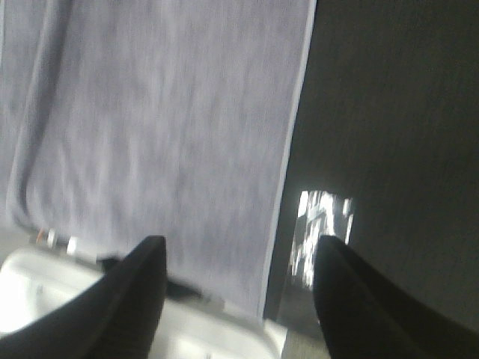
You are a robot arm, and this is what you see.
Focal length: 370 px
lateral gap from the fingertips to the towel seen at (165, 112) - Left 6 centimetres
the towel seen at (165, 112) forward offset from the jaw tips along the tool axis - 24 centimetres
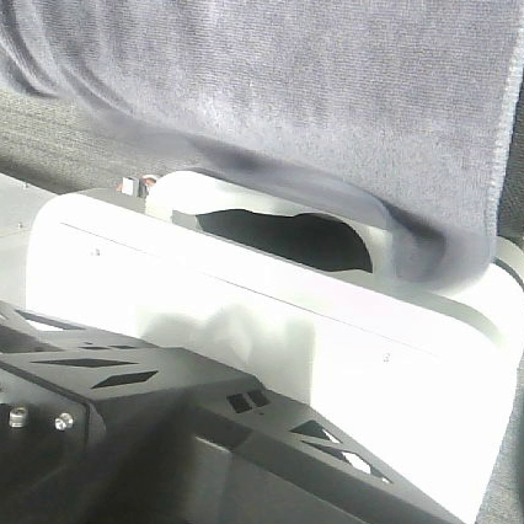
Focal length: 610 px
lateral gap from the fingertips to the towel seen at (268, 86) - Left 3 centimetres
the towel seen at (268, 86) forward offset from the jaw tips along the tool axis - 19 centimetres
